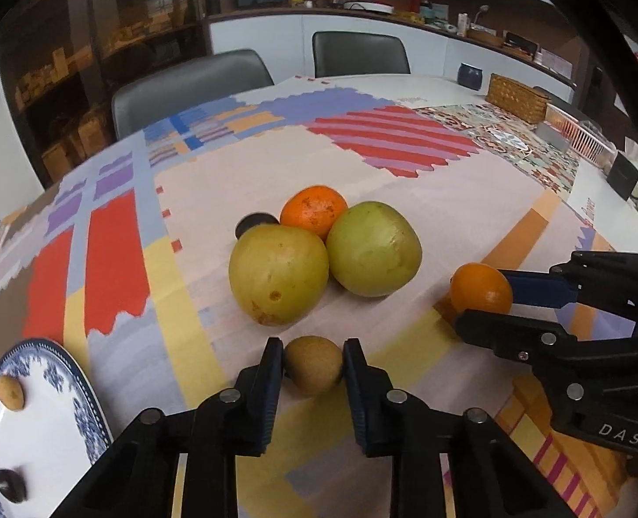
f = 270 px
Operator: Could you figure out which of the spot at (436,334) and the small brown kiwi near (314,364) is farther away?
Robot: spot at (436,334)
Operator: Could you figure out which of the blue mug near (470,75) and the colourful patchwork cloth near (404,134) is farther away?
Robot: blue mug
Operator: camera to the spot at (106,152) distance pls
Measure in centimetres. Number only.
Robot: 34.9
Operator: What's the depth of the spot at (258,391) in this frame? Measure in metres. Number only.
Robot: 0.078
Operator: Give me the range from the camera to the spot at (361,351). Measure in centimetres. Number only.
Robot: 10.5
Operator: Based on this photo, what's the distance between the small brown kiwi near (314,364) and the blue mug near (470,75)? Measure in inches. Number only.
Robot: 38.9
